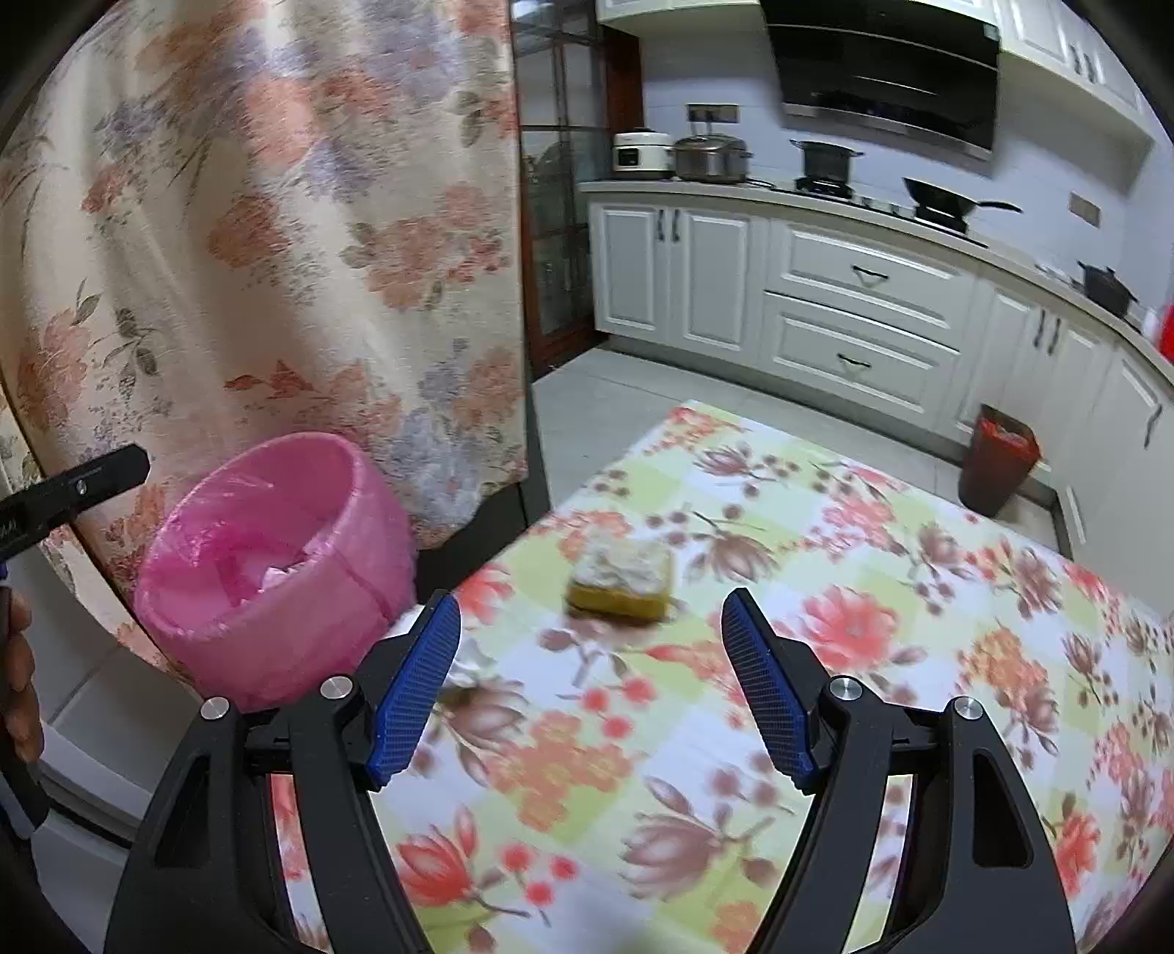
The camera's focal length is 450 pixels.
Across the image, toward the pink bin located at (275, 518), which way does the yellow sponge-like block located at (625, 577) need to go? Left or right? Answer in JSON.
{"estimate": "left"}
Quick check: is the yellow sponge-like block located at (625, 577) too wide for fingers that open to 10 cm? Answer in JSON.
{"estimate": false}
